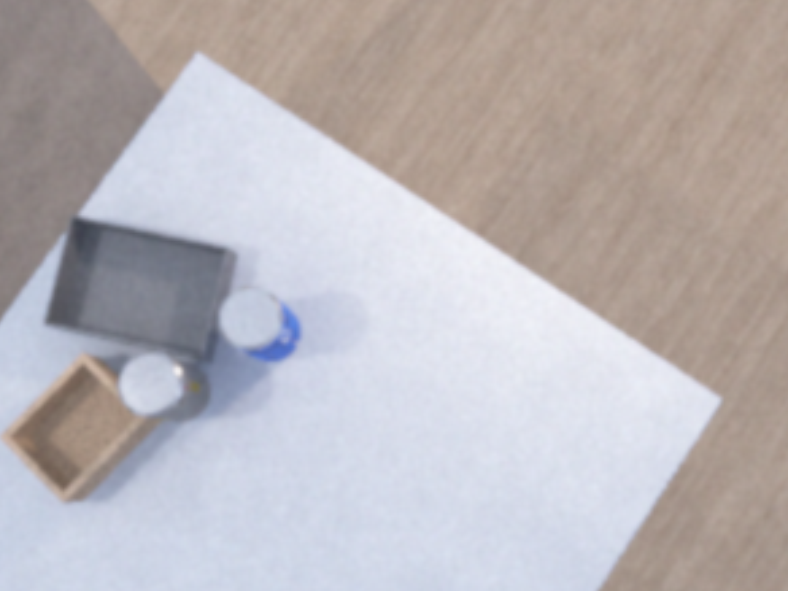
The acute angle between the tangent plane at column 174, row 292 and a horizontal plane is 0 deg.
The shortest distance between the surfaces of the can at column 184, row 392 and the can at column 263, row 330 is 5.4 cm.
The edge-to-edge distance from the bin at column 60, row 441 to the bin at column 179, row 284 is 2.1 cm.
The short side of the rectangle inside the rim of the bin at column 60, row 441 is 8.4 cm.
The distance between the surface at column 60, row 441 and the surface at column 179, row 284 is 21.6 cm.
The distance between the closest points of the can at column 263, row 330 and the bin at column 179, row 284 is 2.5 cm.
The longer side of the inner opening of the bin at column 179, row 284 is 17.4 cm.
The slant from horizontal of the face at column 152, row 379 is 0 deg.
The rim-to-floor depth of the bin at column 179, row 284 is 4.3 cm.
